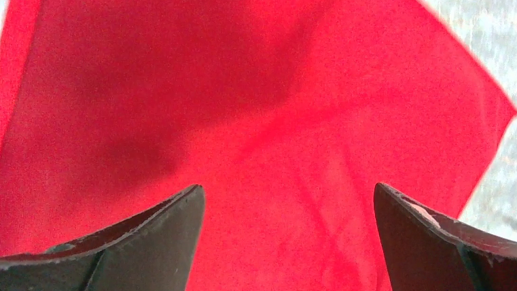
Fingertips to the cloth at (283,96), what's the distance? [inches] About 2.4in.
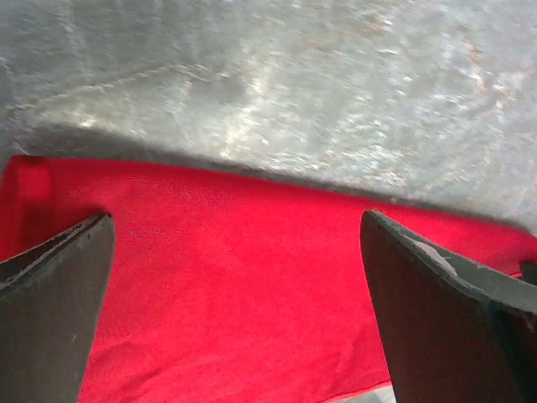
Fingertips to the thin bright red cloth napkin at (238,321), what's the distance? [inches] About 4.5in.
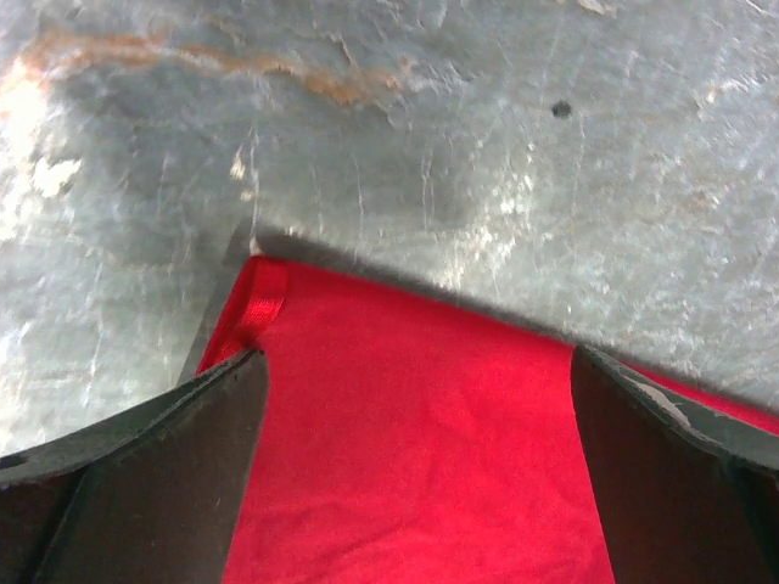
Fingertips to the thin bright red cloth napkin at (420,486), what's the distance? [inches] About 3.9in.
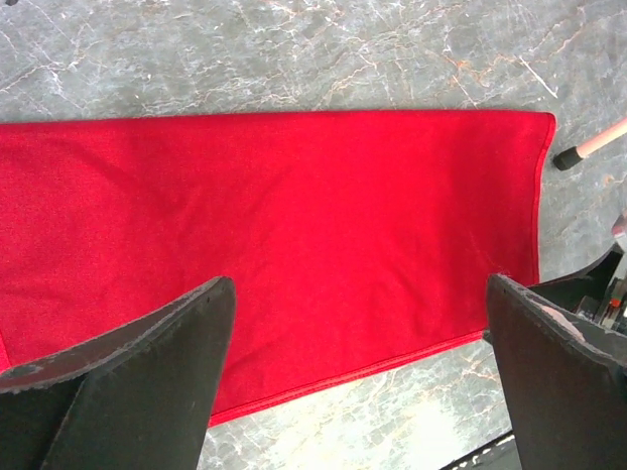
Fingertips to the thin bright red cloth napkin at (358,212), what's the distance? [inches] About 8.8in.
